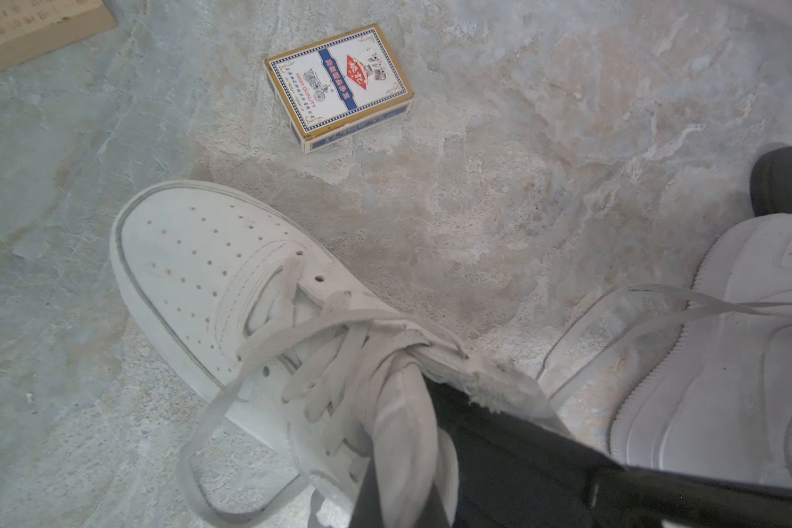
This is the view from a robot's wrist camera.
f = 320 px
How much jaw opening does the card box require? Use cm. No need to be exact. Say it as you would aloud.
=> Nine centimetres.
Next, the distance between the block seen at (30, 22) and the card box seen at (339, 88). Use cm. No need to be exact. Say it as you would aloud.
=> Eighteen centimetres.
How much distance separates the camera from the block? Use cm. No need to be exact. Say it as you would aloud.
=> Nineteen centimetres.
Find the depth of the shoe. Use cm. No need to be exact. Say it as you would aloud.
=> Fifteen centimetres.
